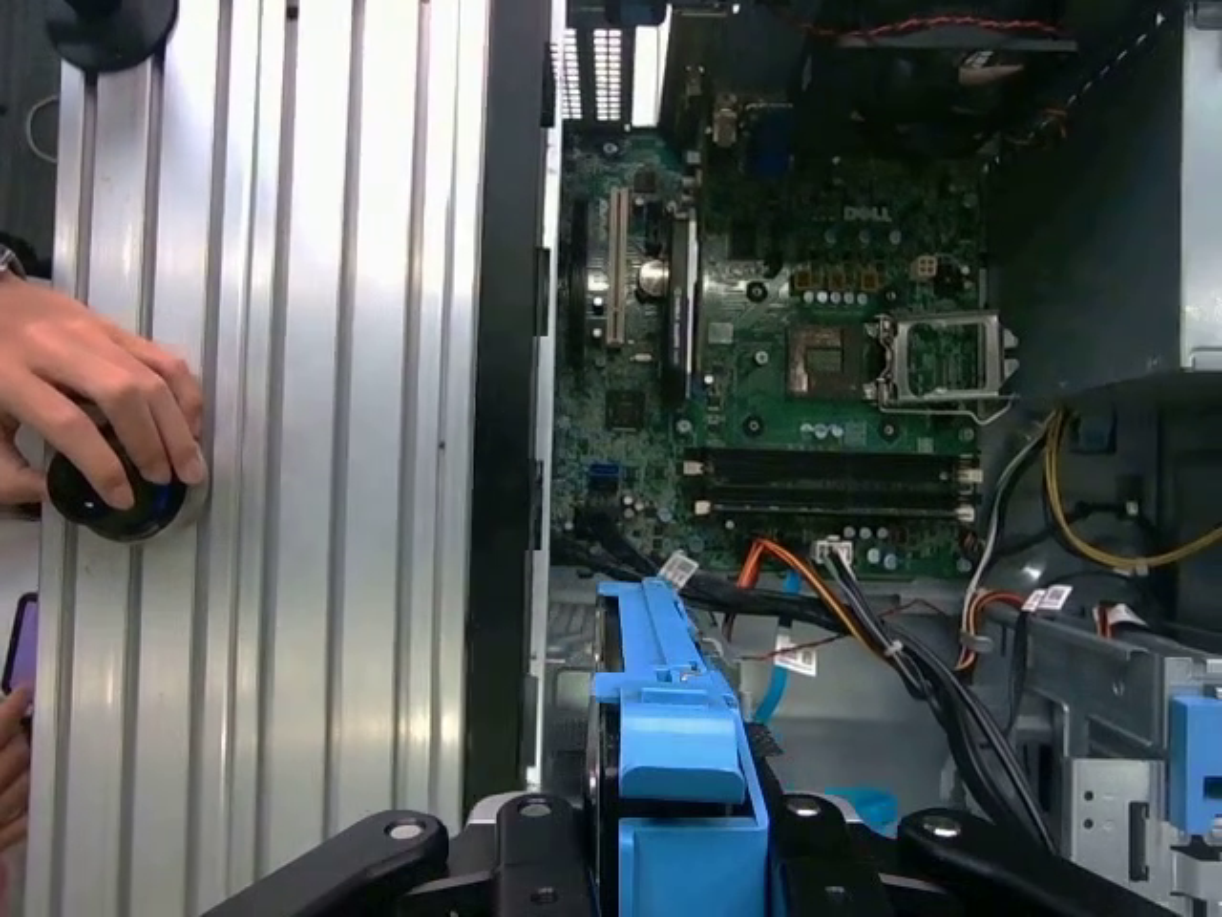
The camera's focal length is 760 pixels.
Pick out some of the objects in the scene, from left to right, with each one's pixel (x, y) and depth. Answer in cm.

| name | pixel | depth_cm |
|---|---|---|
| blue plastic bracket | [682, 726] | 11.2 |
| green motherboard | [722, 358] | 42.0 |
| yellow cable | [1053, 480] | 39.0 |
| blue plastic bracket | [1194, 786] | 26.3 |

